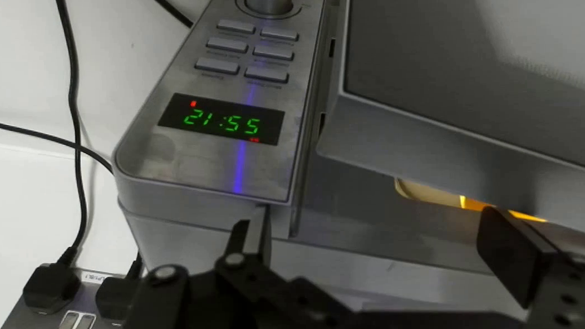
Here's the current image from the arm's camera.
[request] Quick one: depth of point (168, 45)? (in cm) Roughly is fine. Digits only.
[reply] 40
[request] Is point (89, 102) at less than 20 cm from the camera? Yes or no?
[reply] no
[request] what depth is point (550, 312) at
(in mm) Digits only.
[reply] 83
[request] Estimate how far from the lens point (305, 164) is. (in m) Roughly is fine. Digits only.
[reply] 0.19
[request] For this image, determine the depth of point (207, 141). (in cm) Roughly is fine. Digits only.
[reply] 17
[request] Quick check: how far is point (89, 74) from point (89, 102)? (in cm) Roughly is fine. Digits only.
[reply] 4
